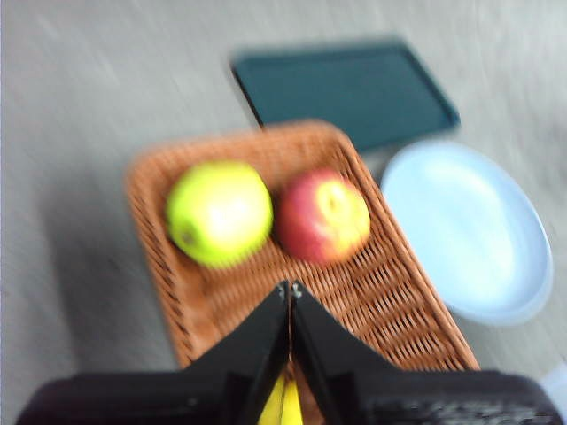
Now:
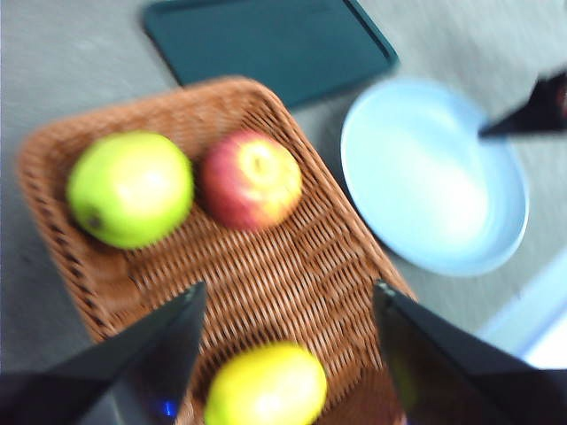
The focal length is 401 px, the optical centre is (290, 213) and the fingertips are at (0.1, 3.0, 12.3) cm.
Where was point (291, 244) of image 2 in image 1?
[349, 282]
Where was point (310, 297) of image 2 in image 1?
[363, 334]
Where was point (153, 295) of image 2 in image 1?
[223, 314]
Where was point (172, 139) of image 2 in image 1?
[257, 172]
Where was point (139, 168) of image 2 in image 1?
[231, 195]
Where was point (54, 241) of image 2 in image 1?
[152, 250]
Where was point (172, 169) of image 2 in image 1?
[256, 199]
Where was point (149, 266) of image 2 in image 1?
[221, 287]
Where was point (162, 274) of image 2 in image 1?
[232, 295]
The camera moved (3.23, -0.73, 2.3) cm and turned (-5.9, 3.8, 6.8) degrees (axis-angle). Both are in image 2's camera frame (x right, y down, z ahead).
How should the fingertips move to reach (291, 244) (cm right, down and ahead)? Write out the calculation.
Match in image 1: (349, 282)
Lens distortion: small
With the camera's turn undone = (349, 282) rotated by (5.9, -3.8, -6.8) degrees = (327, 234)
Shift in x = 327 - 291 = 36 px
Pixels from centre = 327 - 290 = 37 px
Depth = (focal length · move right - pixels from centre · move ahead) / shift = (401 · 3.23 - 37 · 2.3) / 36 = (1295.23 - 85.1) / 36 = 1210.13 / 36 = 33.6 cm
Right of the camera = (x - centre x) · depth / focal length = (291 - 290) · 33.6 / 401 = 0.1 cm
Down from the camera = (y - centre y) · depth / focal length = (244 - 213) · 33.6 / 401 = 2.6 cm
Offset = (right, down, depth) - fingertips = (0.1, 2.6, 33.6) - (0.1, 3.0, 12.3) = (0.0, -0.4, 21.3) cm
Would closing now pinch that exact spot? no
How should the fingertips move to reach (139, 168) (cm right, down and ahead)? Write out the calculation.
Match in image 1: (231, 195)
Lens distortion: small
With the camera's turn undone = (231, 195) rotated by (5.9, -3.8, -6.8) degrees = (199, 162)
Shift in x = 199 - 139 = 60 px
Pixels from centre = 199 - 290 = -91 px
Depth = (focal length · move right - pixels from centre · move ahead) / shift = (401 · 3.23 - (-91) · 2.3) / 60 = (1295.23 - (-209.3)) / 60 = 1504.53 / 60 = 25.1 cm
Right of the camera = (x - centre x) · depth / focal length = (139 - 290) · 25.1 / 401 = -9.5 cm
Down from the camera = (y - centre y) · depth / focal length = (168 - 213) · 25.1 / 401 = -2.8 cm
Offset = (right, down, depth) - fingertips = (-9.5, -2.8, 25.1) - (0.1, 3.0, 12.3) = (-9.6, -5.8, 12.8) cm
Would closing now pinch that exact spot? no
